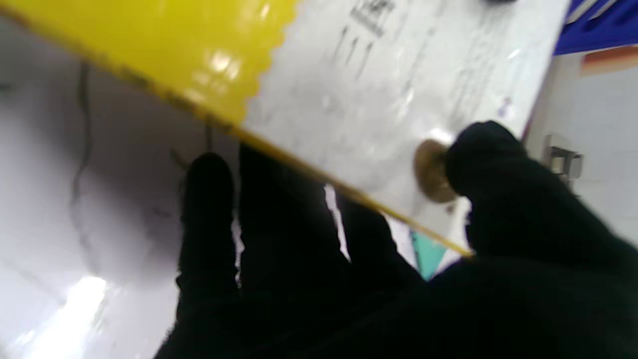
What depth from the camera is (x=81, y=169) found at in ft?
0.288

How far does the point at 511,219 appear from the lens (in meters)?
0.061

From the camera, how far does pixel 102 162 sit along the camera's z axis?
9.3 cm

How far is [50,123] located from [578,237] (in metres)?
0.138

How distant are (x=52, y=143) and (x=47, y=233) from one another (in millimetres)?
28

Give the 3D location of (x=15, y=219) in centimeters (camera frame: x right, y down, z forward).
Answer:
(-8.5, 1.1, 7.7)

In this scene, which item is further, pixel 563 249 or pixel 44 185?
pixel 44 185

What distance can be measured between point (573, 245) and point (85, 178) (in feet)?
0.432

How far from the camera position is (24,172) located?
0.078 m

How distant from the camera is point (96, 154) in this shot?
0.299 feet

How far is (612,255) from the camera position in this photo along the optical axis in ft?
0.160

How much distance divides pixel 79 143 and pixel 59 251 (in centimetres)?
3.5

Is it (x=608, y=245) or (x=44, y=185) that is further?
(x=44, y=185)

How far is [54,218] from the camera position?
0.083m

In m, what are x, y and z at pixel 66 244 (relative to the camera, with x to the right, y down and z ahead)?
(-0.079, 0.020, 0.086)

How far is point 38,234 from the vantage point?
0.265ft

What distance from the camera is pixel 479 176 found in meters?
0.071

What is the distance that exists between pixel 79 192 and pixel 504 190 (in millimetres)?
124

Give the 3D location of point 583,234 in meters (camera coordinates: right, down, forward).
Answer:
(0.053, 0.011, 0.052)
